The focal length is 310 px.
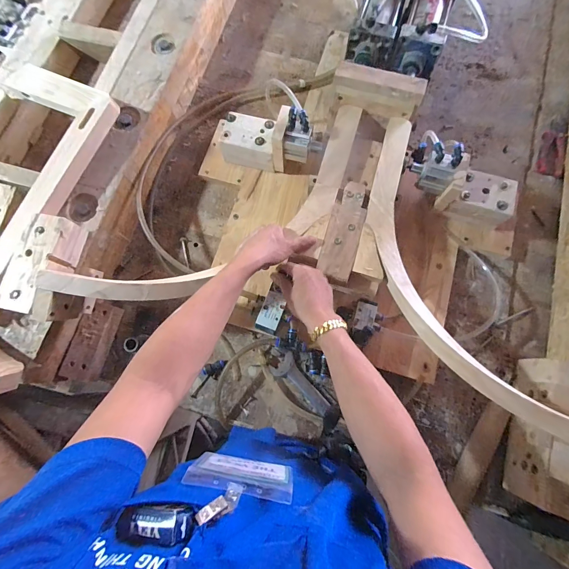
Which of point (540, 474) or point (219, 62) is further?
point (219, 62)

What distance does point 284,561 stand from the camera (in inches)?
8.45

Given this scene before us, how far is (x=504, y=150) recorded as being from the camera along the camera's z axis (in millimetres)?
703

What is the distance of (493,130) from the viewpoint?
0.715 meters

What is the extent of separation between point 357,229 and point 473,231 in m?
0.267

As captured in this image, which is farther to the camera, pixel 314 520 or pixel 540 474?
pixel 540 474

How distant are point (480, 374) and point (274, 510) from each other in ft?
1.154

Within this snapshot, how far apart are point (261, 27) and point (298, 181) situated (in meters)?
0.468

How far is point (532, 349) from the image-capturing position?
601 millimetres

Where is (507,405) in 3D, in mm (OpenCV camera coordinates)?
(314, 171, 442)

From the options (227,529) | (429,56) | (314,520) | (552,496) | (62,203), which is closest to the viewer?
(227,529)

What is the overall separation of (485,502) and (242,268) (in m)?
0.583

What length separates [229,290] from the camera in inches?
16.80

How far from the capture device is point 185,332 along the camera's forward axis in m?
0.372

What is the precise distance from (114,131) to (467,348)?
0.801 meters

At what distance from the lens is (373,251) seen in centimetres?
54.0

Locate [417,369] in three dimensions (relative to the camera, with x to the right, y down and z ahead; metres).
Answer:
(0.242, 0.155, 0.571)

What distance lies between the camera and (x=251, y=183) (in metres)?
0.667

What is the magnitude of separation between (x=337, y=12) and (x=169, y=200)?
0.658 meters

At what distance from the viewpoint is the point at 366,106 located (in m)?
0.606

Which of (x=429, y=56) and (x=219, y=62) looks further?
(x=219, y=62)

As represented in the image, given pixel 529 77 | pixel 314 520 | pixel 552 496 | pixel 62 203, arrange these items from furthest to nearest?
pixel 529 77 → pixel 62 203 → pixel 552 496 → pixel 314 520

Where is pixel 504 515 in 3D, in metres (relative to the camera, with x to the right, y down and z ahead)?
(0.376, 0.396, 0.538)
